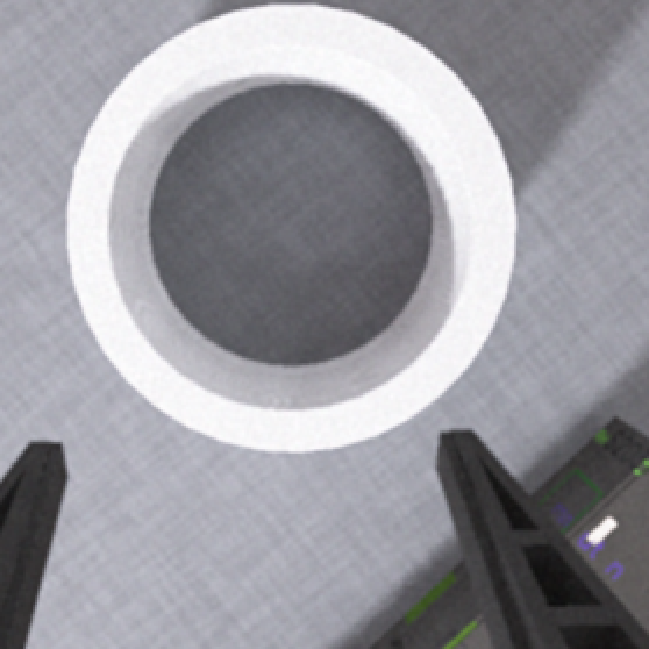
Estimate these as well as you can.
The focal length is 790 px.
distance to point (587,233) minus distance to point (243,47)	2 inches
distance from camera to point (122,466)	9 inches
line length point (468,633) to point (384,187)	4 inches
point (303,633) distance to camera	9 inches
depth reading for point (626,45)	8 inches
